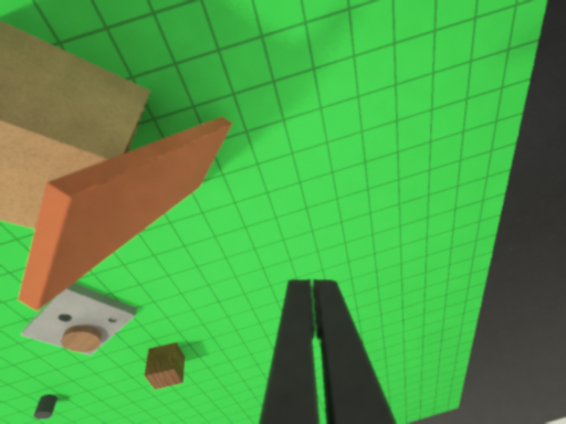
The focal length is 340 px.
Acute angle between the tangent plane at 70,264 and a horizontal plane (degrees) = 64
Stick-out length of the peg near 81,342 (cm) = 0.8
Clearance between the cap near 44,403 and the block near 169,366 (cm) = 13.9
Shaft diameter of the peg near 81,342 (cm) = 3.6
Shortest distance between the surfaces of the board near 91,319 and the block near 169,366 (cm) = 5.1
